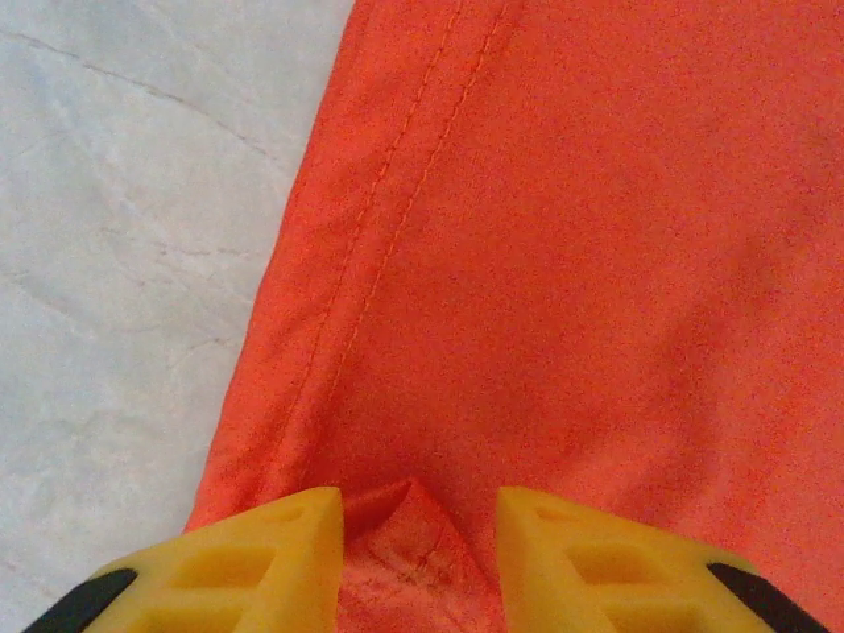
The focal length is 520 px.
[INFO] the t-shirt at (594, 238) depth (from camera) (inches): 3.6
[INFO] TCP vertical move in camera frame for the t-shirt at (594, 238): up
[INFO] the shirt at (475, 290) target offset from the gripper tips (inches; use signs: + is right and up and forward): 0.4, 1.3, 0.9
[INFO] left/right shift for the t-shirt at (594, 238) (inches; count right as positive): 1.2
